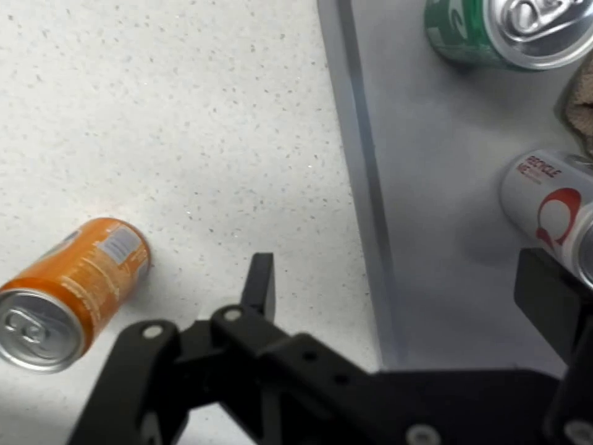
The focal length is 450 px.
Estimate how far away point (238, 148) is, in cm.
31.0
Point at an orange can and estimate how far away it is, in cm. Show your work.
Location: (91, 272)
Endpoints: (40, 257), (98, 334)
Apparent size = sqrt((98 - 40)**2 + (334 - 257)**2) = 96 px
Real size ~ 5.6 cm
Depth = focal length * real size / apparent size = 450 * 5.6 / 96 = 26.2 cm
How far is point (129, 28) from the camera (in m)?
0.284
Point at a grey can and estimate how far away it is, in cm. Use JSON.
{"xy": [554, 198], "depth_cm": 24.2}
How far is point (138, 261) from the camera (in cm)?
31.6
